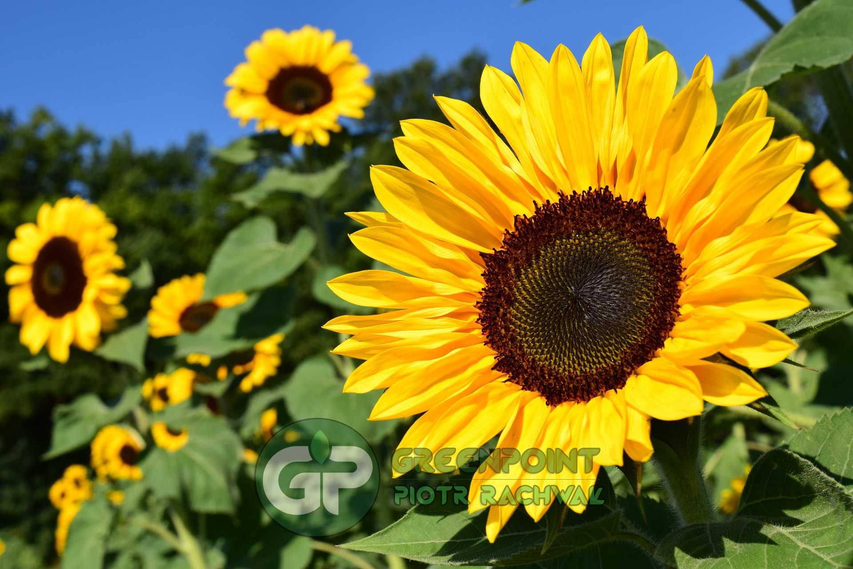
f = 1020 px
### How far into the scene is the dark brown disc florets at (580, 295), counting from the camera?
37.3 centimetres.

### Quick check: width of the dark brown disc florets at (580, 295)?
8.0 centimetres.

